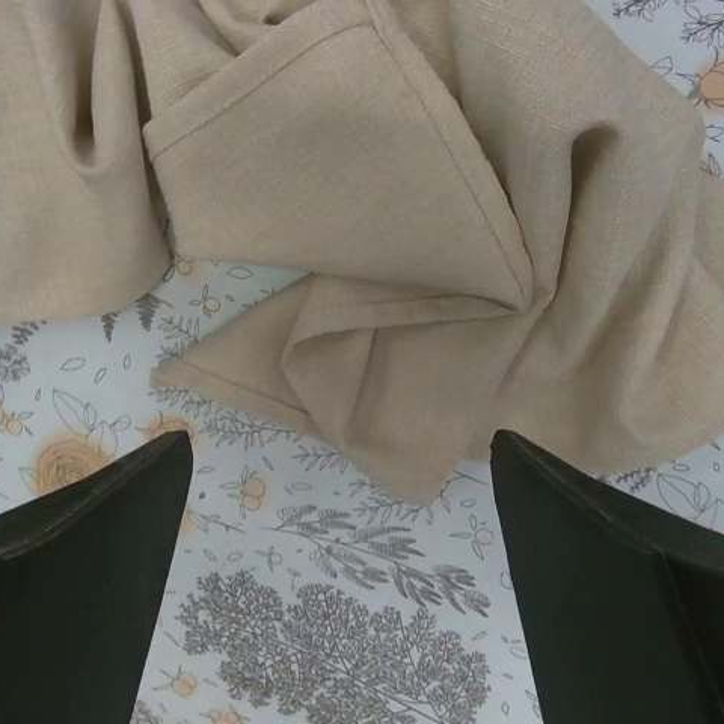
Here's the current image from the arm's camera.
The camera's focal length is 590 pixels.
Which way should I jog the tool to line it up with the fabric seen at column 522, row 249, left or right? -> right
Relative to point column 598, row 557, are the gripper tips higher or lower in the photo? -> higher
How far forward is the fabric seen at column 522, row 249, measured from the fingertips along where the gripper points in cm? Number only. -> 7.8
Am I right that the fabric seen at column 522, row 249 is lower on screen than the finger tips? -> no
